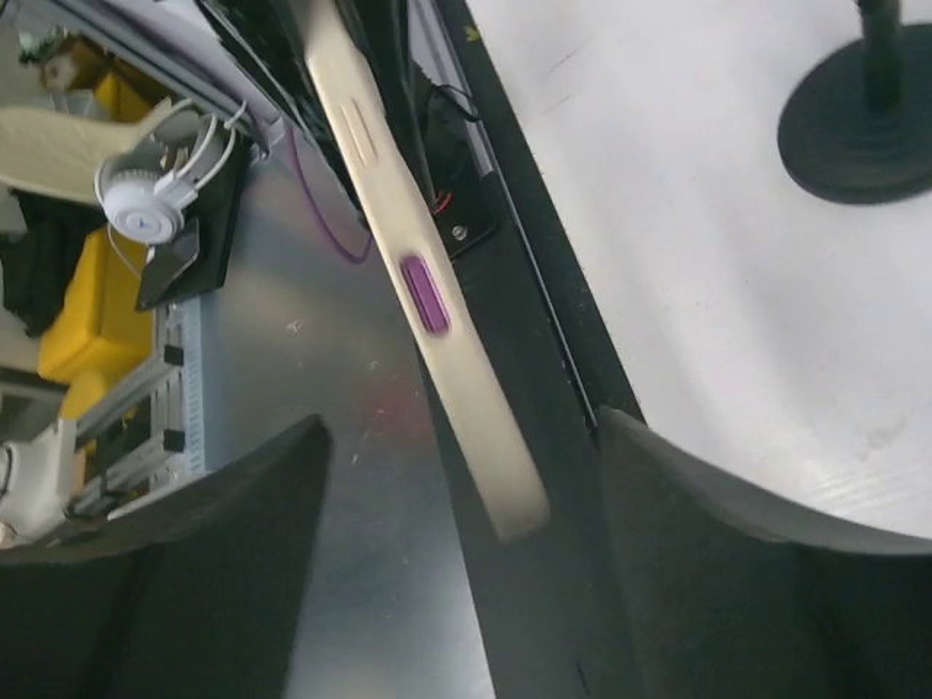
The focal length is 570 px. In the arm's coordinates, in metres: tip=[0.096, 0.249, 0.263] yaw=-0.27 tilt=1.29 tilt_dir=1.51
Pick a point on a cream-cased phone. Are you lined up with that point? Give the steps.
Cream-cased phone: pixel (492, 444)
Where the gripper would land if lowered straight down: (704, 499)
Gap right in the picture ≈ 0.025 m (measured parallel to the ground, though from here the point appears left of the landing spot)
Gap up in the picture ≈ -0.012 m (measured parallel to the ground, though from here the point appears above the landing spot)
Picture right, in the arm's axes = (cos(yaw), sin(yaw)) = (cos(-0.27), sin(-0.27)) = (0.964, -0.267)
Picture up, in the arm's axes = (-sin(yaw), cos(yaw)) = (0.267, 0.964)
Move = gap right × picture right + gap up × picture up = 0.025 × (0.964, -0.267) + (-0.012) × (0.267, 0.964) = (0.021, -0.018) m
New position = tip + move = (0.096, 0.249) + (0.021, -0.018) = (0.117, 0.231) m
Distance to move = √(0.021² + (-0.018)²) = 0.028 m
Lined up (within 0.02 m)? 0.028 ≥ 0.02, so no
